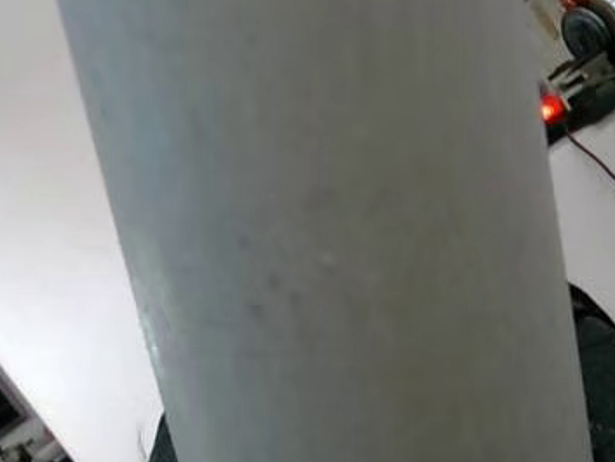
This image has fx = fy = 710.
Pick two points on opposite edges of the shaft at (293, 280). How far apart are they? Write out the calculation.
Physical span ≈ 3.5 cm
Edges: (138, 306), (557, 236)
Apparent span = sqrt((557 - 138)^2 + (306 - 236)^2) = 425 px
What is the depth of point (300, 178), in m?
0.053
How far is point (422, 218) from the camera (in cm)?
5.3
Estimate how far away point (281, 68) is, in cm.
5.4
